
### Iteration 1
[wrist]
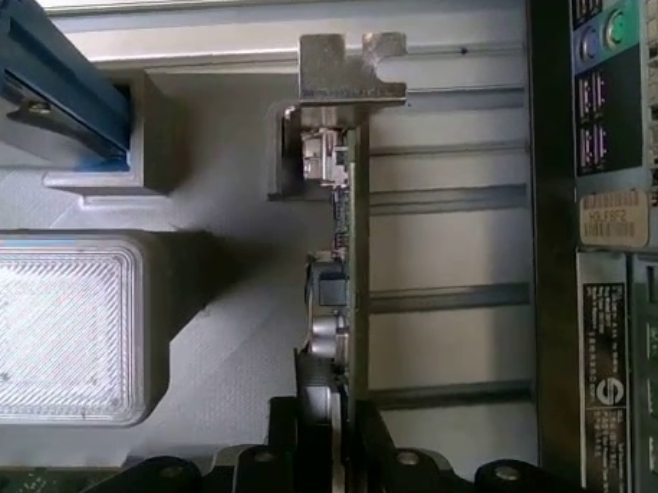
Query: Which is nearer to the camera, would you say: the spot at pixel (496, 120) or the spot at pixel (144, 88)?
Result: The spot at pixel (144, 88)
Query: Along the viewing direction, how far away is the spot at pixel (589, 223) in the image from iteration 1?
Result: Around 208 millimetres

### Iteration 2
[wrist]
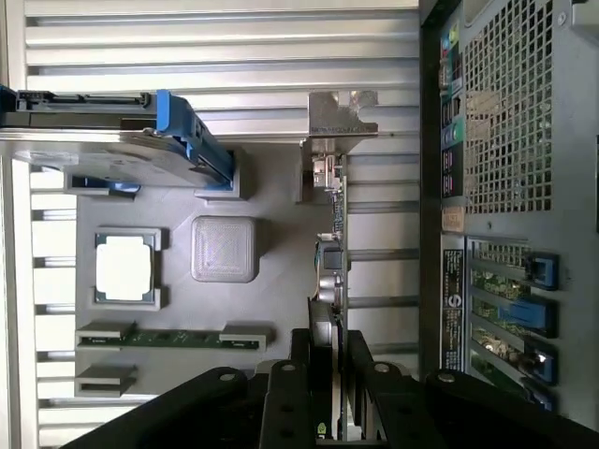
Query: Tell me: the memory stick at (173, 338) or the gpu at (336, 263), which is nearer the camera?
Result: The gpu
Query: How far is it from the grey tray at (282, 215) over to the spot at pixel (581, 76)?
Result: Around 208 millimetres
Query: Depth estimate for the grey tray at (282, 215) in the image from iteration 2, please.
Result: Around 302 millimetres
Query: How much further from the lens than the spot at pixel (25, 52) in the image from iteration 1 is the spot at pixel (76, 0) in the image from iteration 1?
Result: Around 113 millimetres

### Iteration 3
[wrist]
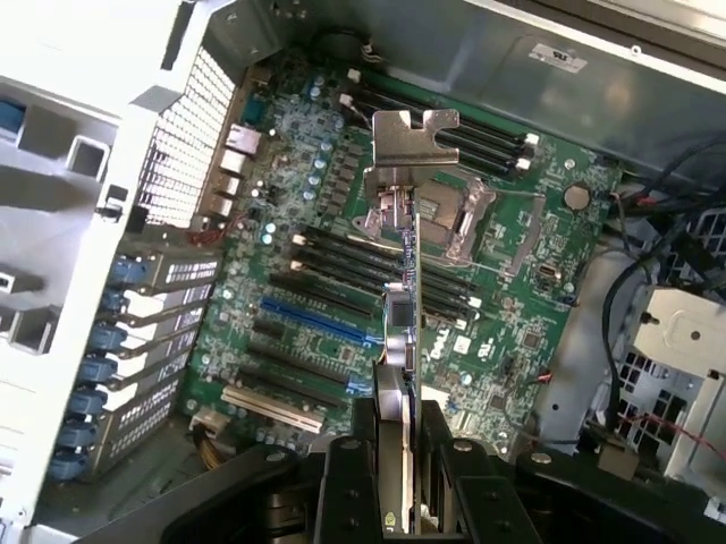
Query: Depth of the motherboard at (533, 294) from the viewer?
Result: Around 364 millimetres
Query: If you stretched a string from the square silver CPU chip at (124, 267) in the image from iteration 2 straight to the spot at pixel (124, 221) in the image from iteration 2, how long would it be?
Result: Around 39 millimetres
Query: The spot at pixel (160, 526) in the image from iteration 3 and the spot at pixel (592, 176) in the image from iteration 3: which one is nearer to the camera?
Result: The spot at pixel (160, 526) in the image from iteration 3
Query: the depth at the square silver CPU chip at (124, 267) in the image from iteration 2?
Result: Around 285 millimetres
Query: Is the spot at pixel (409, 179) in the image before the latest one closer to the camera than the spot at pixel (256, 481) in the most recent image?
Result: No
